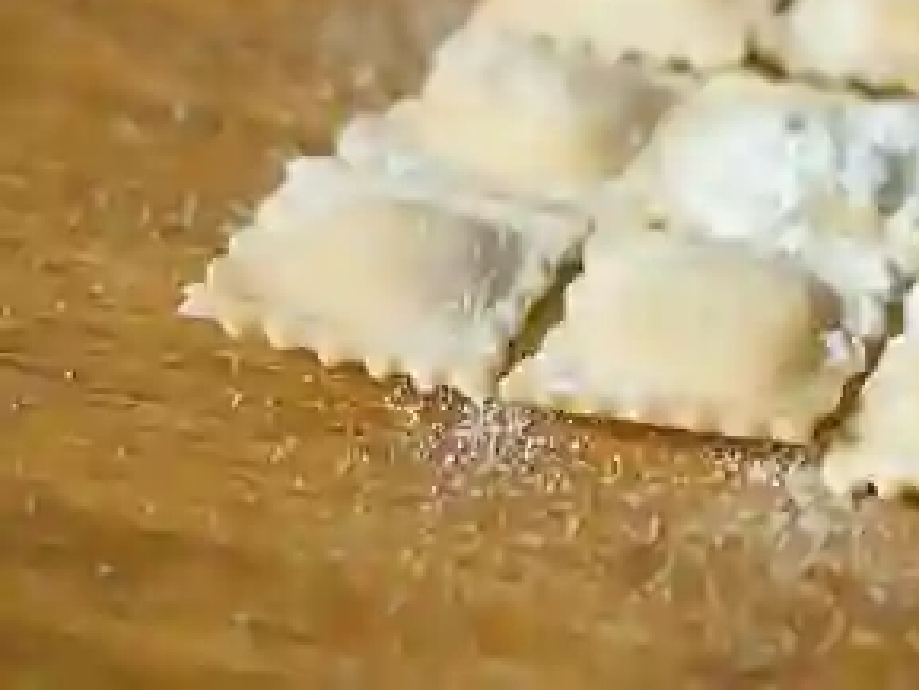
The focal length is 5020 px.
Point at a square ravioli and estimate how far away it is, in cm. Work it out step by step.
Pixel: (386, 275)
Edges: (211, 268), (554, 281)
Apparent size = √((554 − 211)² + (281 − 268)²) = 343 px
Physical size ≈ 3.9 cm
Depth = focal length × physical size / apparent size = 5020 × 3.9 / 343 = 57.1 cm
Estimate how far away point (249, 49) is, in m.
0.618
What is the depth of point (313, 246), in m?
0.574
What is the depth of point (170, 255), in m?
0.582
